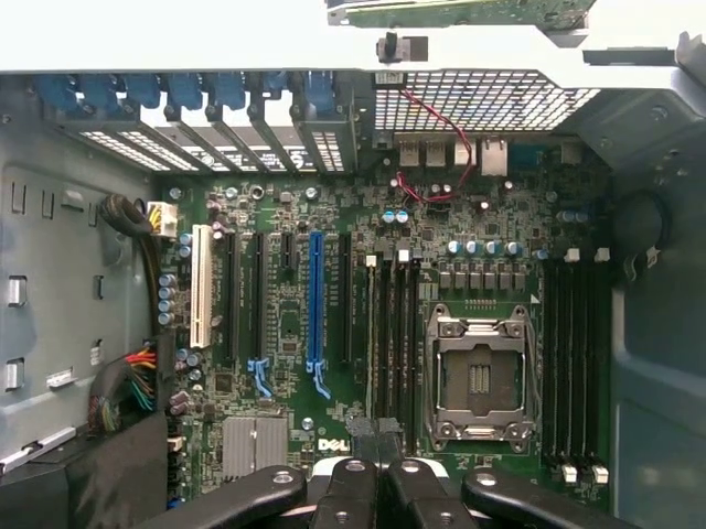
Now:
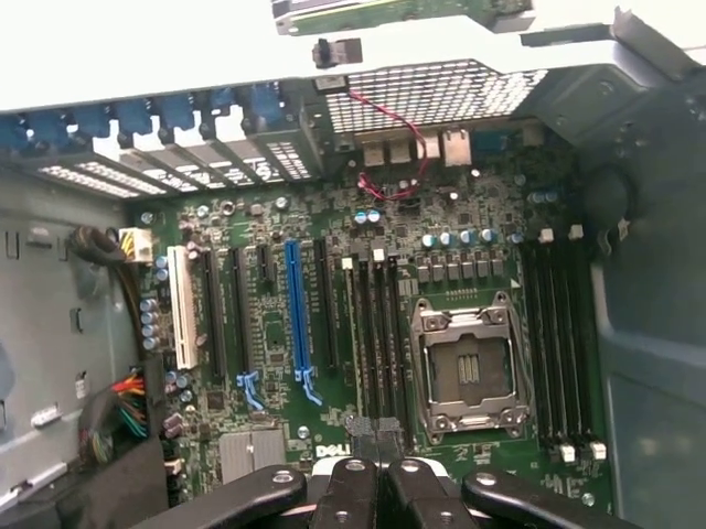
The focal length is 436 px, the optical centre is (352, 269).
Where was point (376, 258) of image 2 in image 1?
[401, 259]
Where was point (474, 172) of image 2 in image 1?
[508, 184]
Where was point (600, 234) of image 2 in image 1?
[627, 259]
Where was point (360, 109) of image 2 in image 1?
[405, 108]
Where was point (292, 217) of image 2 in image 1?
[320, 209]
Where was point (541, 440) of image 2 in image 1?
[543, 457]
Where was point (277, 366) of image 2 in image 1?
[289, 355]
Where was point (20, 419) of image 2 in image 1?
[37, 379]
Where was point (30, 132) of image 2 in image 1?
[79, 95]
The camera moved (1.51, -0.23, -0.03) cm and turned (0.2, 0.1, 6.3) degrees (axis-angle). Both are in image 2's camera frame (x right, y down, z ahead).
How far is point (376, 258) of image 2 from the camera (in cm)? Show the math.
Match in image 1: (401, 259)
Lens distortion: small
Corrected for the turn = (401, 259) rotated by (-0.2, -0.1, -6.3) degrees = (399, 255)
Parallax in x = 399 - 376 = 23 px
Pixels from centre = 399 - 352 = 47 px
Depth = (focal length * move right - pixels from centre * move ahead) / parallax = (436 * 1.51 - 47 * (-0.03)) / 23 = (658.36 - (-1.41)) / 23 = 659.77 / 23 = 28.7 cm
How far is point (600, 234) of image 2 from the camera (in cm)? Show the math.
Match in image 1: (627, 259)
Lens distortion: small
Corrected for the turn = (627, 259) rotated by (-0.2, -0.1, -6.3) degrees = (623, 230)
Parallax in x = 623 - 600 = 23 px
Pixels from centre = 623 - 352 = 271 px
Depth = (focal length * move right - pixels from centre * move ahead) / parallax = (436 * 1.51 - 271 * (-0.03)) / 23 = (658.36 - (-8.13)) / 23 = 666.49 / 23 = 29.0 cm
